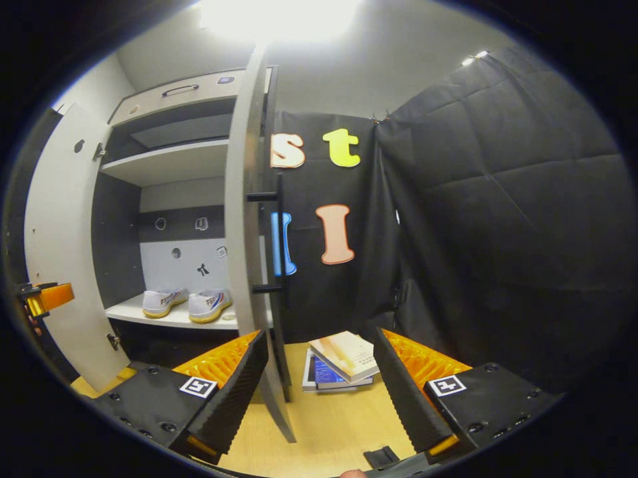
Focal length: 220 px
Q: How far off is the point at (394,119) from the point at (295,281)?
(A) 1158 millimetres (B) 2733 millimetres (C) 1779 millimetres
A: A
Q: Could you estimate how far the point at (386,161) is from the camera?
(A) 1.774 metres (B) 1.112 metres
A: B
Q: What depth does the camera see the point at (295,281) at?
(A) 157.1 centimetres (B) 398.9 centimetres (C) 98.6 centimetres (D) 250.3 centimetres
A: C
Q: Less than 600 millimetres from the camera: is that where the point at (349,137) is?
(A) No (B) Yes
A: A
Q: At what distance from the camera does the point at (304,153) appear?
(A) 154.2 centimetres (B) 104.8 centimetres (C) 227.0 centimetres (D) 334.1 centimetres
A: B
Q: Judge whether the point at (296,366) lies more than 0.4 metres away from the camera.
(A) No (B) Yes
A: B
